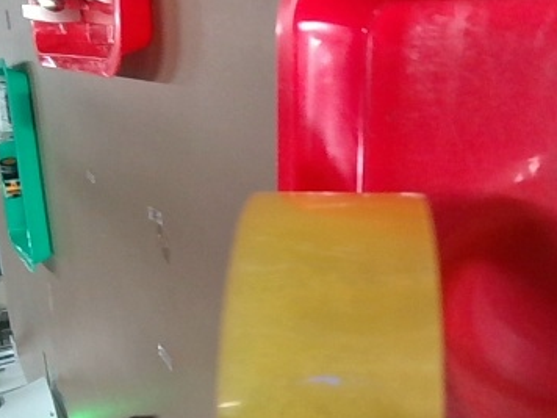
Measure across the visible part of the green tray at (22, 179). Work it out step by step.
Real span: about 31.8 cm
Edges: (6, 63), (34, 270)
Apparent span = sqrt((34 - 6)^2 + (270 - 63)^2) = 209 px
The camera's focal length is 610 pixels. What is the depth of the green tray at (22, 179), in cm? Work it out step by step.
Depth = focal length * real span / apparent span = 610 * 31.8 / 209 = 92.8 cm
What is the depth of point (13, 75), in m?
0.880
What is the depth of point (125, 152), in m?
0.544
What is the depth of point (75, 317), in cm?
86.9
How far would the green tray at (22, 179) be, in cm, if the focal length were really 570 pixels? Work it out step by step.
Depth = focal length * real span / apparent span = 570 * 31.8 / 209 = 86.7 cm
